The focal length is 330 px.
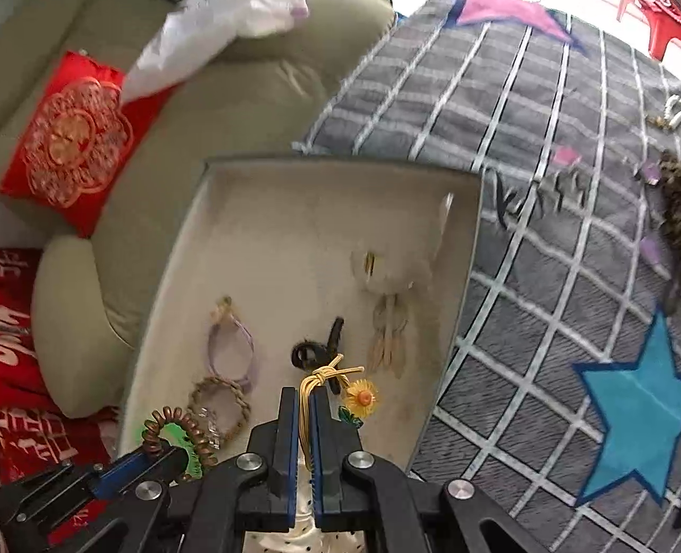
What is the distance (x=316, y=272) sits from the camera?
0.680 ft

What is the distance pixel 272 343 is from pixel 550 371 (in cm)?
17.1

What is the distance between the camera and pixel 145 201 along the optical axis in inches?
18.15

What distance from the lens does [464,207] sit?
16.5 cm

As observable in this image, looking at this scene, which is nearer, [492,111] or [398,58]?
[492,111]

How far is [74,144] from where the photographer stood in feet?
1.603

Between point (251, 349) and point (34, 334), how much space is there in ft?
1.990

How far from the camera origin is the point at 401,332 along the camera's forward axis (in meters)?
0.179

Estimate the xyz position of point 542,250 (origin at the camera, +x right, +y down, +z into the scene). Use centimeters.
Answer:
(12.2, -1.9, 16.8)

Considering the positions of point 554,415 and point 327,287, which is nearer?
point 554,415

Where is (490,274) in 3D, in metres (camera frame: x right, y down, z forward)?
(0.087, -0.003, 0.175)

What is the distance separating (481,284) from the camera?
175mm

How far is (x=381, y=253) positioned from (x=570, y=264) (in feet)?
0.385

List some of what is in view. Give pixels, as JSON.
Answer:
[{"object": "yellow flower hair tie", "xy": [352, 394]}]

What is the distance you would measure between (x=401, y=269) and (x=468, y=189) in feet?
0.196

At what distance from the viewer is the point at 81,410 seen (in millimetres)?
404

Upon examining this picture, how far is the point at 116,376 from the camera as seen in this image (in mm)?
423

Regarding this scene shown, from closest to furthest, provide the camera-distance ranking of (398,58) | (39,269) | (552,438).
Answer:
(552,438) < (398,58) < (39,269)
